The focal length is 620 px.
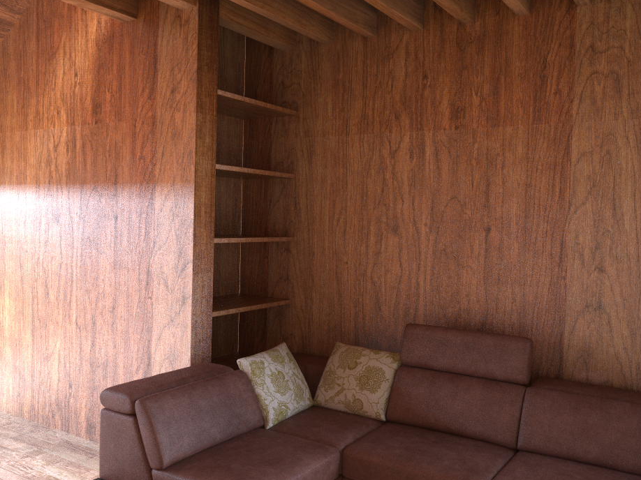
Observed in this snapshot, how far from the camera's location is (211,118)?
3.12 meters

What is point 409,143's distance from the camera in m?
3.32

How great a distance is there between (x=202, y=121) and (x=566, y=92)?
1751mm

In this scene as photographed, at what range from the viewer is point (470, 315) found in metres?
3.15

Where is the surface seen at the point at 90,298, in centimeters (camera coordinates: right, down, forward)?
(-128, 32, 348)

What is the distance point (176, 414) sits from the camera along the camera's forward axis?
8.18 ft

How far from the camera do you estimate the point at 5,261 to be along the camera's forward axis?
3936 millimetres

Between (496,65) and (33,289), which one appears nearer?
(496,65)

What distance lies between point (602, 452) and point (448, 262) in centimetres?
114

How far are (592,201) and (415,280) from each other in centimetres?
98

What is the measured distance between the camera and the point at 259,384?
293 centimetres

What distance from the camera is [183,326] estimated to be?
3087 mm

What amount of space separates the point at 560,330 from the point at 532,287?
0.77ft

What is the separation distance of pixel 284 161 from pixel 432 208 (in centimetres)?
102

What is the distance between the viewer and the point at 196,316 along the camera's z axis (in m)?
3.08

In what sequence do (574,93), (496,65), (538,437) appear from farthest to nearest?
(496,65), (574,93), (538,437)

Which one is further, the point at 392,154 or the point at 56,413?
the point at 56,413

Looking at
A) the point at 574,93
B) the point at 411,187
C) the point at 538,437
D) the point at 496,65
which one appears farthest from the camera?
the point at 411,187

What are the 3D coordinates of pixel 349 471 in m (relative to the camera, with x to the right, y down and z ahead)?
(0.12, 0.98, 2.62)

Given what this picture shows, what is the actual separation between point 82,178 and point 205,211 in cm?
89

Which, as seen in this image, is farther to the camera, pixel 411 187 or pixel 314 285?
pixel 314 285

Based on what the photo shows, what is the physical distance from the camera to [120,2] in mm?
3158

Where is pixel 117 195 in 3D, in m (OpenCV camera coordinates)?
(-1.09, -0.24, 3.35)
